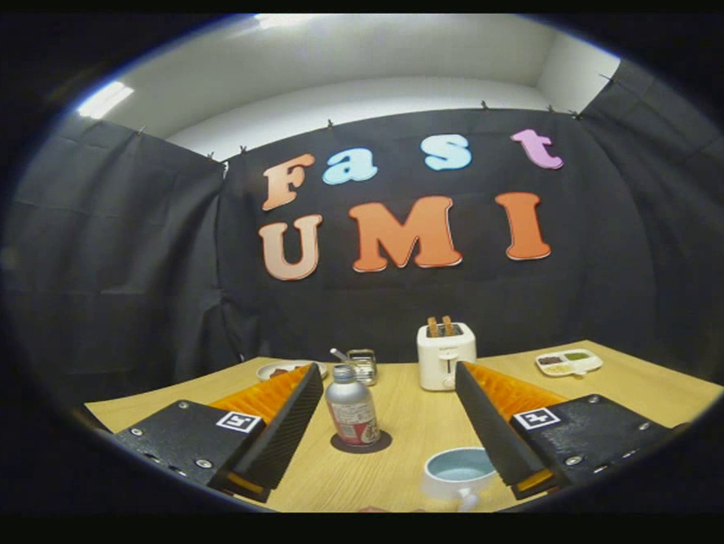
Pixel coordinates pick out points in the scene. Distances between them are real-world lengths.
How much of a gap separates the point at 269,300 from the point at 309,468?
0.979 m

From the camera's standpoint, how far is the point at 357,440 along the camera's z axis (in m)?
0.349

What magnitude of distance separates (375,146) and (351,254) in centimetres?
52.7

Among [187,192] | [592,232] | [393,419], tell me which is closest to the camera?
[393,419]

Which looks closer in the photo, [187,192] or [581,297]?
[581,297]

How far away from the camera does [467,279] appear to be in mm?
839

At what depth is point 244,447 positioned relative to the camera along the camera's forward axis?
5.8cm

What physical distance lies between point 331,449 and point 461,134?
45.58 inches

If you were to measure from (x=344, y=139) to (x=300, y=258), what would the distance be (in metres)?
0.639

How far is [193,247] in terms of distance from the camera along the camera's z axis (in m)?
1.136

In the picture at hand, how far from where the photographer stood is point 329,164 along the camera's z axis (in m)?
1.072

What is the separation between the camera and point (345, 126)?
105.0 centimetres

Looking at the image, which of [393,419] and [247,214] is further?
[247,214]

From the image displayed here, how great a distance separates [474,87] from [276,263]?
4.777 feet

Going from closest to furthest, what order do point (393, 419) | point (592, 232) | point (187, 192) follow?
point (393, 419) < point (592, 232) < point (187, 192)

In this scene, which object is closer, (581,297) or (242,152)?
(581,297)

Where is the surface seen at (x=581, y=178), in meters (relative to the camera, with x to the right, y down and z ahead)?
(0.790, -0.399, 0.663)

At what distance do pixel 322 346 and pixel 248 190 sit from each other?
94.9 centimetres

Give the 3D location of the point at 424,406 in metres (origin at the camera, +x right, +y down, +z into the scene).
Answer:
(0.128, 0.326, 0.486)

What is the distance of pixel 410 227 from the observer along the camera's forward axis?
92.4 centimetres

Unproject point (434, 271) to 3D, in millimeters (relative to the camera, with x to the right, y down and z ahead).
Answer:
(247, -3, 888)

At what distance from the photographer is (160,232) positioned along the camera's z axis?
0.969 metres

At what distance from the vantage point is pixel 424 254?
899 mm
